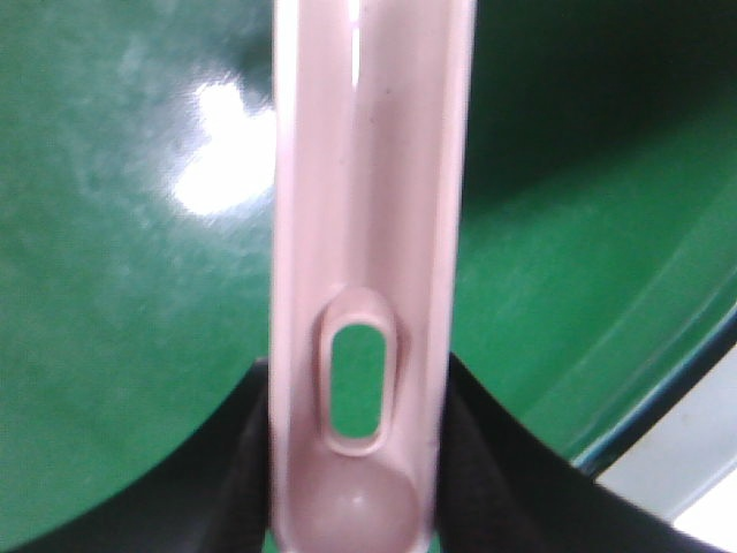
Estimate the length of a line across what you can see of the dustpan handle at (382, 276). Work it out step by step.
Actual size ≈ 3.2 cm
Edges: (273, 275), (454, 277)
Size in the image = √((454 - 273)² + (277 - 275)²) = 181 px
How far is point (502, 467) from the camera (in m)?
0.075
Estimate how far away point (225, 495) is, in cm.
7.3
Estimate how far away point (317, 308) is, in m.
0.113
